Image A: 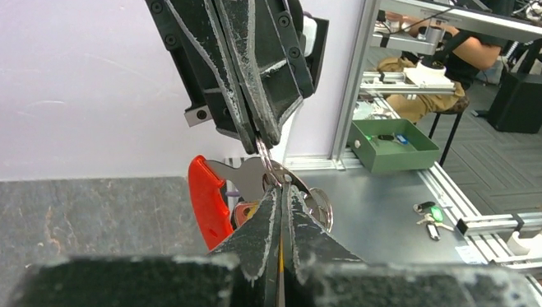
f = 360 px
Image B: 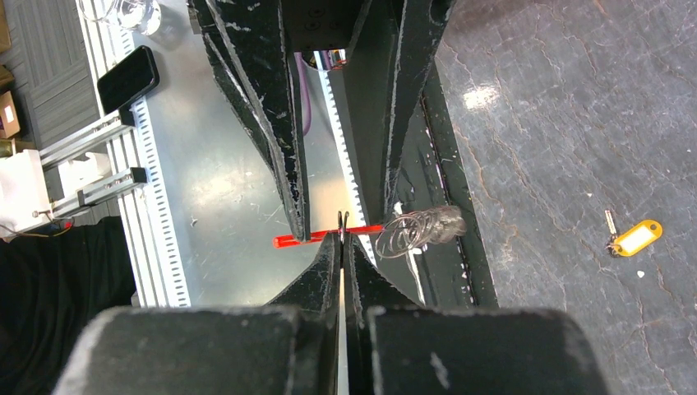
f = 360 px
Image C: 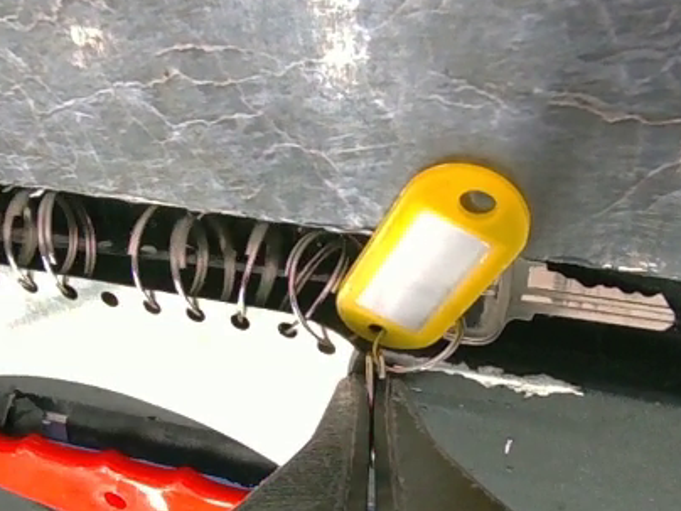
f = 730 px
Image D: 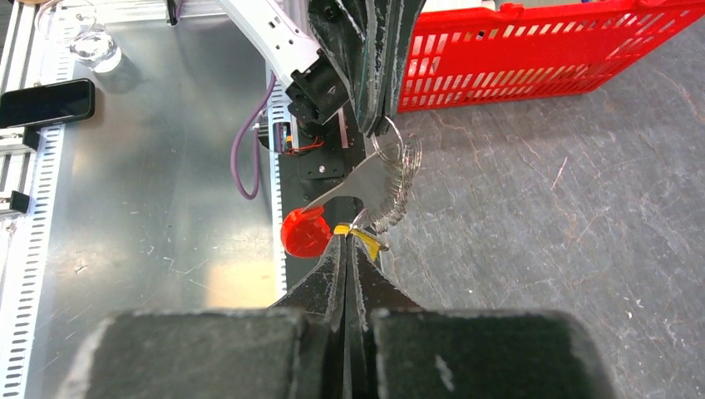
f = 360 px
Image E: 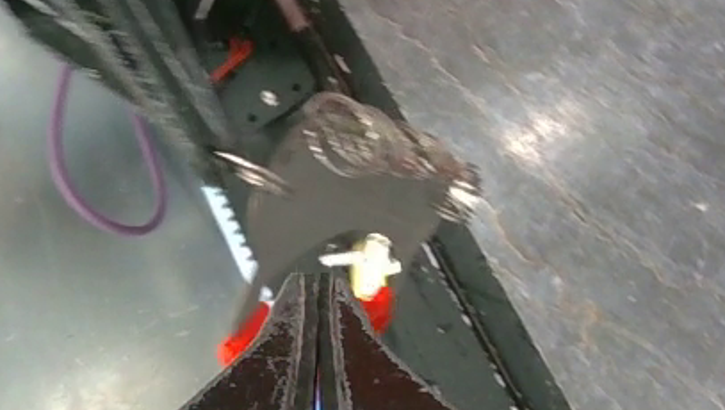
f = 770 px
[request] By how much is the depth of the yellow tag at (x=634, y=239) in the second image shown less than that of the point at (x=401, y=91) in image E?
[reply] 5.8 inches
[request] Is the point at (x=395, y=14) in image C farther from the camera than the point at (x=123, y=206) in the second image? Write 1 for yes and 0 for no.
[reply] 0
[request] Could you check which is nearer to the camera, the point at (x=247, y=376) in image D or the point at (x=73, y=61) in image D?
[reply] The point at (x=247, y=376) in image D
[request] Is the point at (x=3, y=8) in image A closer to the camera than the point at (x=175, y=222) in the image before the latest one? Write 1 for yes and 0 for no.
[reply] 0
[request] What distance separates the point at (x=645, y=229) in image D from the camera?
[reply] 22.0 inches
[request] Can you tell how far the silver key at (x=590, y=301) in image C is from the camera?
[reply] 5.5 inches
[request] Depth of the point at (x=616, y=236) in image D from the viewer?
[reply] 21.8 inches
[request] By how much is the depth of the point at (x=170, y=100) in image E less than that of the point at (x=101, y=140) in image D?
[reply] 16.5 inches
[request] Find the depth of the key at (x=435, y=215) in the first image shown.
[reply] 31.8 inches
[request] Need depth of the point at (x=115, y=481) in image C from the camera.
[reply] 7.7 inches
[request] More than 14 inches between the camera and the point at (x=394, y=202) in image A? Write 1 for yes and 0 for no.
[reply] 1
